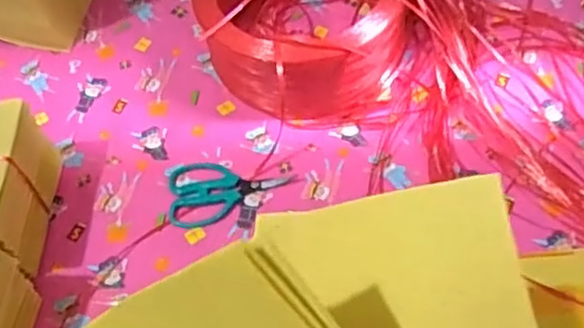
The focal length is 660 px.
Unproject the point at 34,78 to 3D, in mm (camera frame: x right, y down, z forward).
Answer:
(-348, -117, 904)

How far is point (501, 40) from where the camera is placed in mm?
863

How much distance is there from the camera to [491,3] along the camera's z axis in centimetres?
88.2

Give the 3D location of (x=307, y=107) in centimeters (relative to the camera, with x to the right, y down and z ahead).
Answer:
(2.0, -7.2, 84.7)

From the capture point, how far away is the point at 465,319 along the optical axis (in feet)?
0.92

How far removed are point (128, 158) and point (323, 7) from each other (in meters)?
0.35

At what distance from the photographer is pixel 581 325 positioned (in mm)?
647

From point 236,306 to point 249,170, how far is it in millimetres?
541

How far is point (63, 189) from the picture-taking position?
32.05 inches

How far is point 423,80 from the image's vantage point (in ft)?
2.71

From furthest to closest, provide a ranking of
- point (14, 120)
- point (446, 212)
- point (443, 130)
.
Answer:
point (443, 130) → point (14, 120) → point (446, 212)

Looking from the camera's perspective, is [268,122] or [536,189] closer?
[536,189]

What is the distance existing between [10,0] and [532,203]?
67.9 centimetres

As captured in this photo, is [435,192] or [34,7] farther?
[34,7]

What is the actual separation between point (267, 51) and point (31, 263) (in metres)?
0.35

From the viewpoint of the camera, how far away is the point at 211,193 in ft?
2.59

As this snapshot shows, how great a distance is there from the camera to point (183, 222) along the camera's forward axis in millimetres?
774

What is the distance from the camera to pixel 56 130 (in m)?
0.86

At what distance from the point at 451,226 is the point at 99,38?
753 millimetres

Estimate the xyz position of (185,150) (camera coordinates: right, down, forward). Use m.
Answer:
(-0.131, -0.017, 0.823)

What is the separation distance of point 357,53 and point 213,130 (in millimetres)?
210

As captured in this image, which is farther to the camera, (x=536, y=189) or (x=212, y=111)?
(x=212, y=111)

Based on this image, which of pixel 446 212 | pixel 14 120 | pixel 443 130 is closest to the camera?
pixel 446 212
